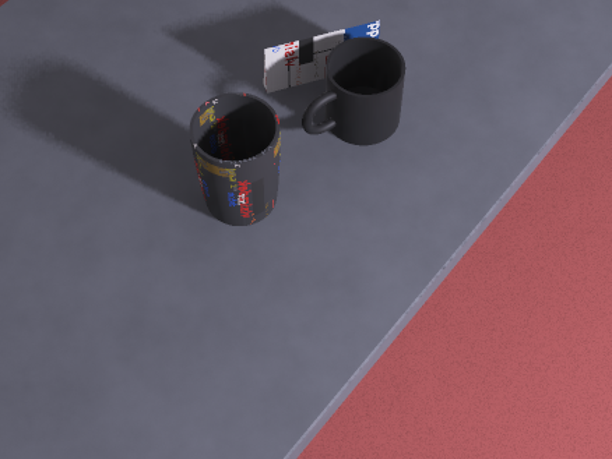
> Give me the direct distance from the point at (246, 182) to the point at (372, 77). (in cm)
21.5
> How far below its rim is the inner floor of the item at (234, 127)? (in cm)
10.5
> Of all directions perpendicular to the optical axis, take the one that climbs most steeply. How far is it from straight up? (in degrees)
58
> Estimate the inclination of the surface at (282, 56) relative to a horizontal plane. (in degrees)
90
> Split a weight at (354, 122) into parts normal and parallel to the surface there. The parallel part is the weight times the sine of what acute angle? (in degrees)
90
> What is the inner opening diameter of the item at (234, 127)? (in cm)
7.3
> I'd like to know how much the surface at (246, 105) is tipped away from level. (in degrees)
89
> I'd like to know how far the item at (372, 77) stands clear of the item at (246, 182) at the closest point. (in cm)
4.2
